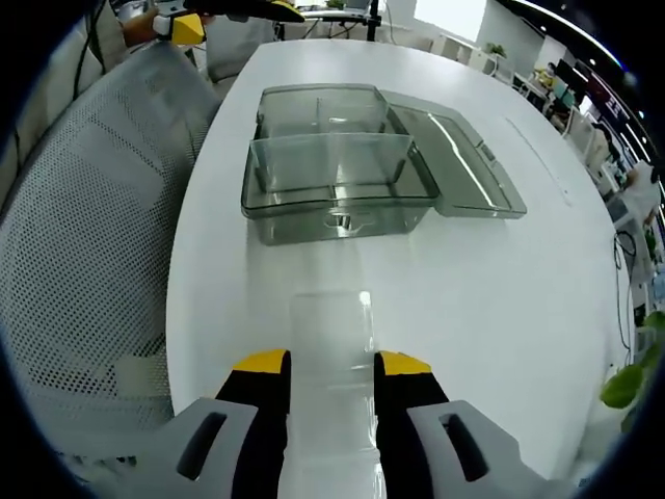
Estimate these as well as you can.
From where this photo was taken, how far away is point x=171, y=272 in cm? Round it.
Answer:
14 cm
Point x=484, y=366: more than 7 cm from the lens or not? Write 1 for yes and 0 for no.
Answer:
1
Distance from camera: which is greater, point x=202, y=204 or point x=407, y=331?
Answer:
point x=202, y=204
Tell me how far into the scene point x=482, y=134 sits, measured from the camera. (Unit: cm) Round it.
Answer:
24 cm
